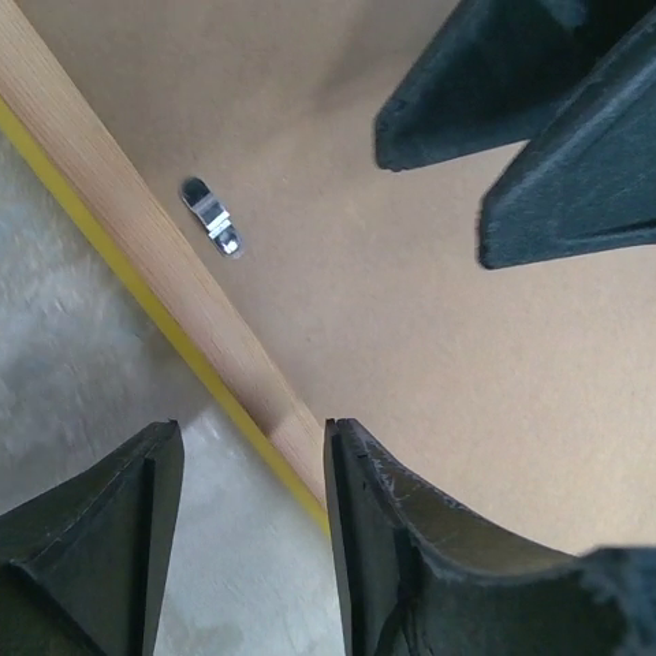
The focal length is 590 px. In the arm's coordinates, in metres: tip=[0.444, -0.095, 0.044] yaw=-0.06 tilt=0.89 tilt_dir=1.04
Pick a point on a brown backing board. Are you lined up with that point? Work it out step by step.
Brown backing board: at (577, 386)
Going straight down, the gripper lands at: (223, 418)
Error right in the picture ~ 0.176 m
Error up in the picture ~ -0.004 m
Picture right, in the arm's axes = (cos(yaw), sin(yaw)) = (cos(-0.06), sin(-0.06)) = (0.998, -0.060)
Picture up, in the arm's axes = (-sin(yaw), cos(yaw)) = (0.060, 0.998)
Move = error right * picture right + error up * picture up = 0.176 * (0.998, -0.060) + (-0.004) * (0.060, 0.998) = (0.175, -0.015) m
New position = tip + move = (0.444, -0.095) + (0.175, -0.015) = (0.619, -0.110) m
Distance to move = sqrt(0.175**2 + (-0.015)**2) = 0.176 m
Lined up (within 0.02 m)? 0.176 >= 0.02, so no
